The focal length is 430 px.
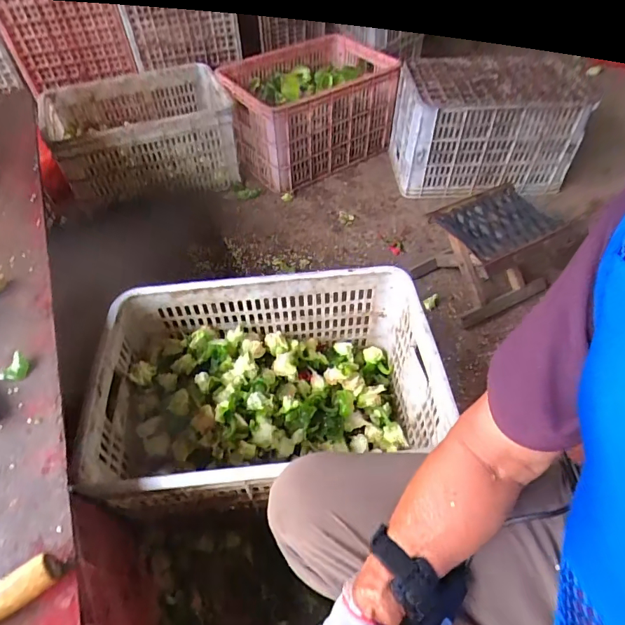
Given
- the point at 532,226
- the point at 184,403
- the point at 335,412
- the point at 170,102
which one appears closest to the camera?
the point at 184,403

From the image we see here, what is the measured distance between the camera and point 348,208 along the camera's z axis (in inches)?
51.97

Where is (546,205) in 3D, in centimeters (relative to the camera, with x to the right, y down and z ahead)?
(73.2, -33.5, 134.4)

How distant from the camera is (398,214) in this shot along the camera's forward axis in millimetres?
1289

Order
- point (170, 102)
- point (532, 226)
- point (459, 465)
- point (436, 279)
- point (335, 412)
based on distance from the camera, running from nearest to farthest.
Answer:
point (459, 465) → point (335, 412) → point (532, 226) → point (436, 279) → point (170, 102)

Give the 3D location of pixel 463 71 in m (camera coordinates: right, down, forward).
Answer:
(0.457, -0.730, 1.297)

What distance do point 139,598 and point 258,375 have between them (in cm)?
36.6

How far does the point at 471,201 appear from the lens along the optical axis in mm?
1038

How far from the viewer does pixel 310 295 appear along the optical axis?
31.13 inches

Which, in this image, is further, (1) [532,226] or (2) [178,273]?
(2) [178,273]

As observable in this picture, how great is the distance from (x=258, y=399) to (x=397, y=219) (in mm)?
765

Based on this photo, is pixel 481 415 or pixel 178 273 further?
pixel 178 273

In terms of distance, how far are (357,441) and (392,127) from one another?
103.9cm

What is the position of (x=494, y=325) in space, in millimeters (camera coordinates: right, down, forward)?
(454, 32, 1072)

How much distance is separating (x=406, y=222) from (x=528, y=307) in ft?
1.36

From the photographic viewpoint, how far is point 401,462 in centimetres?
45.0

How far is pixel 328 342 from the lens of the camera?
35.82 inches

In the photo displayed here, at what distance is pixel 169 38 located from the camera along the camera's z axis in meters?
1.41

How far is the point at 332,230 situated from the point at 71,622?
1026 mm

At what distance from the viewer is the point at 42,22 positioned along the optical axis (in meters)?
1.32

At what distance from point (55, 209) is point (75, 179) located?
0.374 ft

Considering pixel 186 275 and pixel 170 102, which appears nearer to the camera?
pixel 186 275

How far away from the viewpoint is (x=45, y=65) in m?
1.40
